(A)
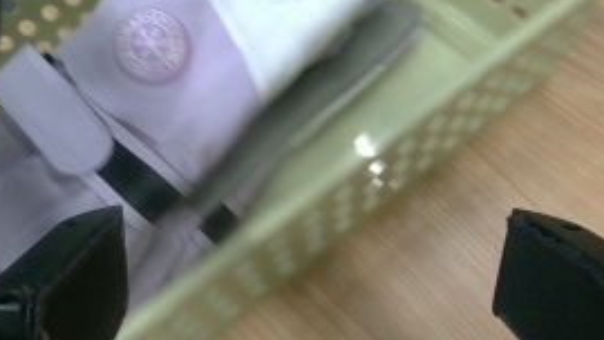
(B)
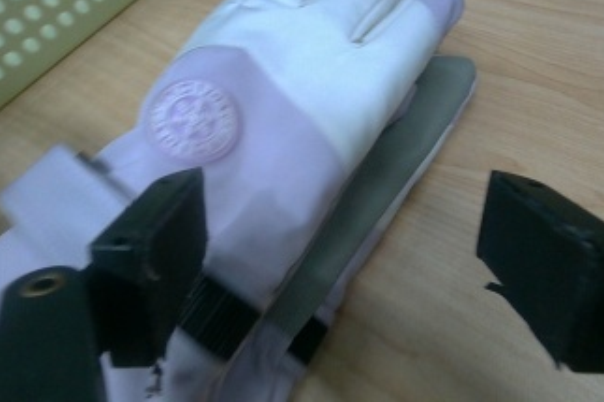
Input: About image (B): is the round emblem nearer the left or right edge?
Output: left
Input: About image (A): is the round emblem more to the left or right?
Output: left
